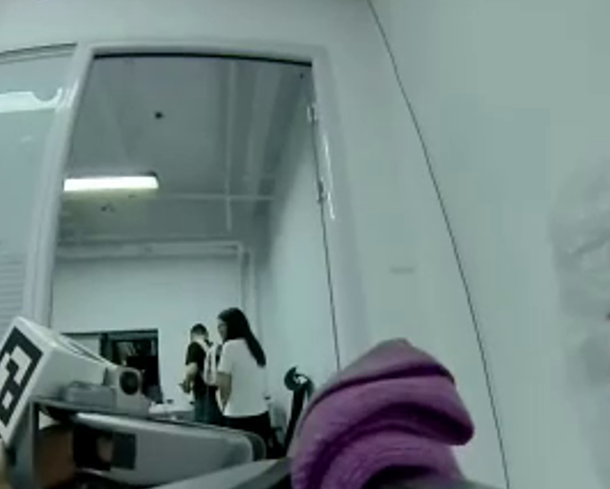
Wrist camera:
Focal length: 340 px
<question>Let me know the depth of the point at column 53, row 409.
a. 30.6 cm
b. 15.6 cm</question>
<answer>b</answer>
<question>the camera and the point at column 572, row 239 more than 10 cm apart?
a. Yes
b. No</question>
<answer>a</answer>
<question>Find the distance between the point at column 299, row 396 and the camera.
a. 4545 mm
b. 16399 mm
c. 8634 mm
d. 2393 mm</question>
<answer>d</answer>
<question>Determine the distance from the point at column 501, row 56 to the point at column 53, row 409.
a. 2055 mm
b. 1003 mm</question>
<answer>b</answer>
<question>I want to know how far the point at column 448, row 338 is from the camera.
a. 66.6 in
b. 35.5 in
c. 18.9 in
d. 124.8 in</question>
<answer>b</answer>
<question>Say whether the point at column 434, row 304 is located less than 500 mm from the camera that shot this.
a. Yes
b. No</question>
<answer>b</answer>
